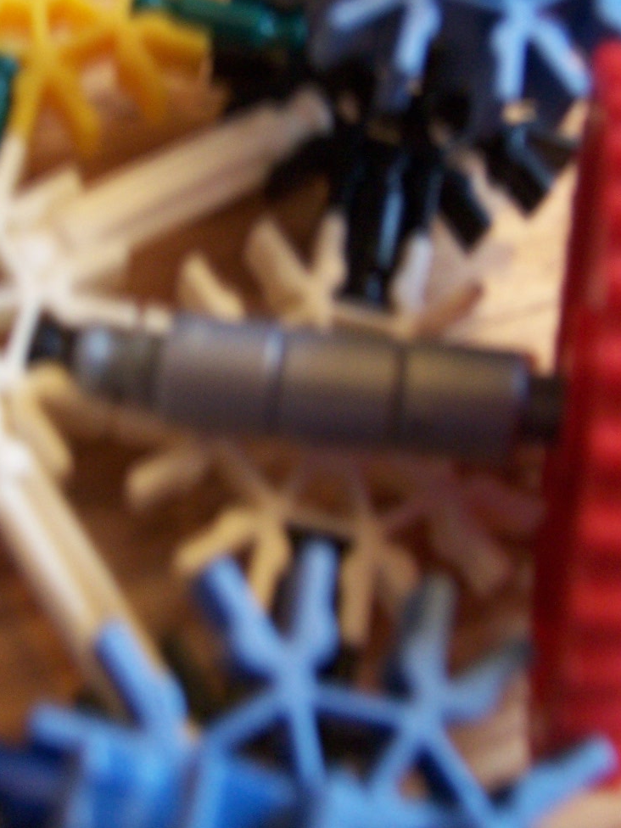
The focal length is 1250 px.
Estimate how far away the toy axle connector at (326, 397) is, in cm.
10.6
